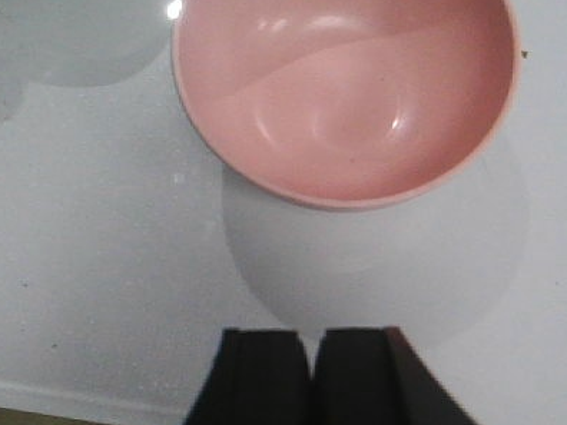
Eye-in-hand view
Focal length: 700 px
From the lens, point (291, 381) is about 10 cm away.
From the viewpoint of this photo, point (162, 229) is 31 cm away.
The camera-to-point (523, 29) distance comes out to 34 cm.
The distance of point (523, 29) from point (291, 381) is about 29 cm.
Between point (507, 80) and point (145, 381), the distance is 19 cm.
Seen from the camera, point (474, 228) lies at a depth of 31 cm.
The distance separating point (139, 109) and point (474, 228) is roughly 16 cm.
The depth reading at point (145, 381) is 29 cm.
